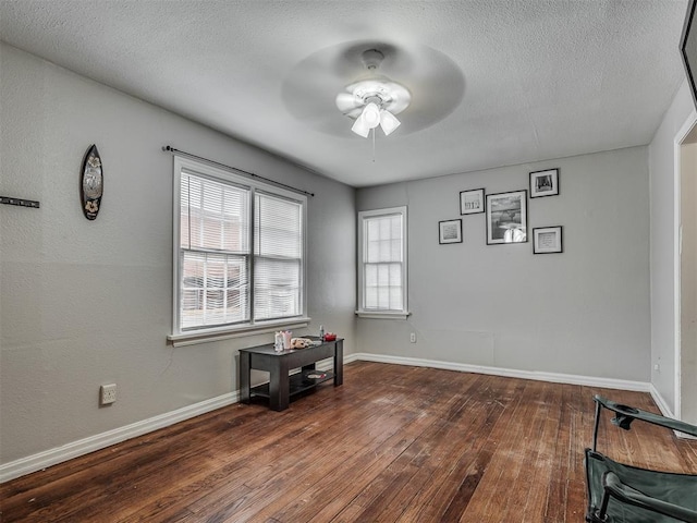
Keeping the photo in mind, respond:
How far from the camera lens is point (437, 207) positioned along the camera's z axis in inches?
212

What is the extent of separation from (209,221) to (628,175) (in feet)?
14.4

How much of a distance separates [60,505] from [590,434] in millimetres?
3482

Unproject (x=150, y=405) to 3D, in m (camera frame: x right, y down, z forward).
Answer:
(-1.56, 1.14, 3.08)

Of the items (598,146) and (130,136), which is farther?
(598,146)

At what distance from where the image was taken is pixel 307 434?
9.85 feet

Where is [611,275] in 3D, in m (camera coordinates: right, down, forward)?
(2.87, 0.15, 4.27)

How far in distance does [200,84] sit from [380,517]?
299cm

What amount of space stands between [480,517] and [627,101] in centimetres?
322

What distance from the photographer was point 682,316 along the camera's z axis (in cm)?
289

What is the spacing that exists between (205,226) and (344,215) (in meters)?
2.50

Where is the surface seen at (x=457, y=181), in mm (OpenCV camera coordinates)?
(1465, -1071, 5238)

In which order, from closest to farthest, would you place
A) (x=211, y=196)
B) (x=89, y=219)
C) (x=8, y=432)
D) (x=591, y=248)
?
(x=8, y=432), (x=89, y=219), (x=211, y=196), (x=591, y=248)

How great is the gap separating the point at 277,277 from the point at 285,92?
211 cm

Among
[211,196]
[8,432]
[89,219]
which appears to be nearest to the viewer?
[8,432]

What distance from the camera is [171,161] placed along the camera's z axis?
3330mm

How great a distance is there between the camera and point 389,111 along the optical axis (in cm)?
307

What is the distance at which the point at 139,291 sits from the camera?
305 cm

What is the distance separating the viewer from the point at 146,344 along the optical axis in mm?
3076

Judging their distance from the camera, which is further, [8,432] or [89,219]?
[89,219]

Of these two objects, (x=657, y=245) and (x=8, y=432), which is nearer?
(x=8, y=432)

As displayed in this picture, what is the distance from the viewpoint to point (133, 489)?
2203mm

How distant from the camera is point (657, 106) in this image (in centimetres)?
321
